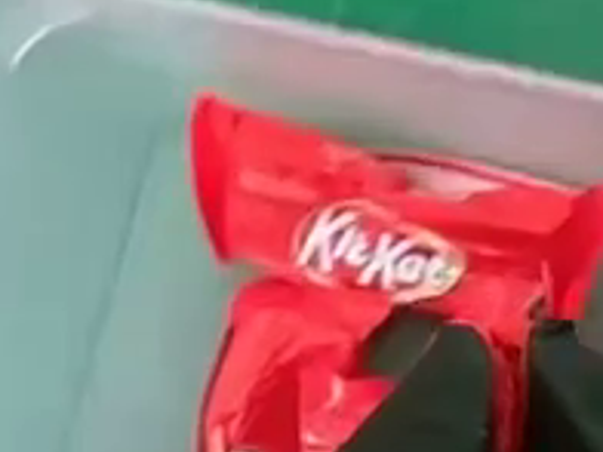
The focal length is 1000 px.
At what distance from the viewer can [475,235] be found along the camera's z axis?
0.170 meters

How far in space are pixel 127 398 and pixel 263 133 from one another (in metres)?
0.075

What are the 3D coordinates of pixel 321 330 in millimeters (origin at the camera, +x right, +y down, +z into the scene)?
(4, 18, 174)

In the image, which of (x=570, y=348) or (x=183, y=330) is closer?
(x=570, y=348)

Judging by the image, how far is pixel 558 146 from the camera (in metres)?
0.180

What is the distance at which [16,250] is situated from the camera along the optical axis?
0.652 ft

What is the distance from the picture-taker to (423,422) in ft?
0.263

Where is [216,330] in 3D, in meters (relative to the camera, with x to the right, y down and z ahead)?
(-0.018, 0.022, 0.219)

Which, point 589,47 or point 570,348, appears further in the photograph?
point 589,47

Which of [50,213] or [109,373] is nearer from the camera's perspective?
[50,213]

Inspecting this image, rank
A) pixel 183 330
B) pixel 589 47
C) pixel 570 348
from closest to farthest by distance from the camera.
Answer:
pixel 570 348, pixel 589 47, pixel 183 330

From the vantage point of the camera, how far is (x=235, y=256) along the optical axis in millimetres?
187

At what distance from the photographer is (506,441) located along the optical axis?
0.093m

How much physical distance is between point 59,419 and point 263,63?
0.309 ft

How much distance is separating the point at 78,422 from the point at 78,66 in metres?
0.083

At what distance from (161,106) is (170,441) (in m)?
0.073

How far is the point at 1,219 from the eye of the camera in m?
0.193

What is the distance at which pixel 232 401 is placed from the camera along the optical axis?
177 millimetres

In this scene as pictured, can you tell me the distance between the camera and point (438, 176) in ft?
0.579

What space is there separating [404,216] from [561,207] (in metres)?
0.027

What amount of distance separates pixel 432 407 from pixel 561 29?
13.7 cm

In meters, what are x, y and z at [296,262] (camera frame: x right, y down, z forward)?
(0.000, 0.006, 0.179)

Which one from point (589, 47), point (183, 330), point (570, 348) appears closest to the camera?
point (570, 348)
